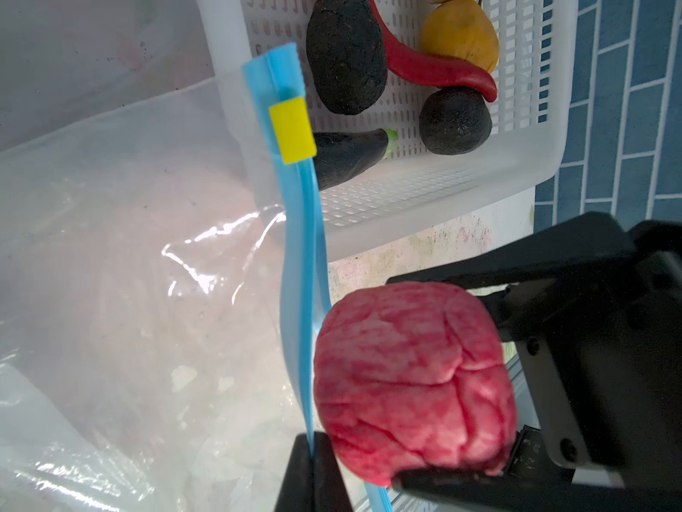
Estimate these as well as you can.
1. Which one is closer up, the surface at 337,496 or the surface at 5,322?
surface at 337,496
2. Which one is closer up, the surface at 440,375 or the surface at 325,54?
surface at 440,375
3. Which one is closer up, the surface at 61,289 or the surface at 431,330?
surface at 431,330
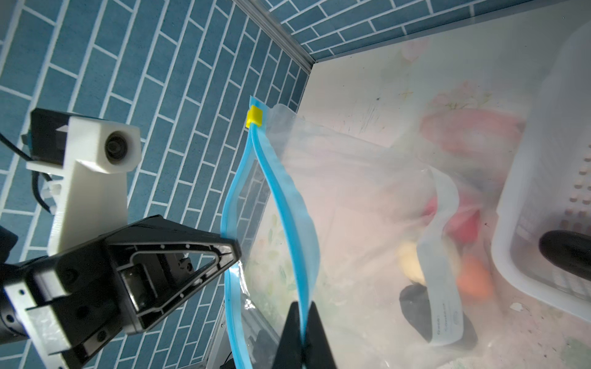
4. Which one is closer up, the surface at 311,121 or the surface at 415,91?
surface at 415,91
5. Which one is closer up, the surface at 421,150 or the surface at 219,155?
surface at 421,150
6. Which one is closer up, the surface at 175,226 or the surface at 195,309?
surface at 175,226
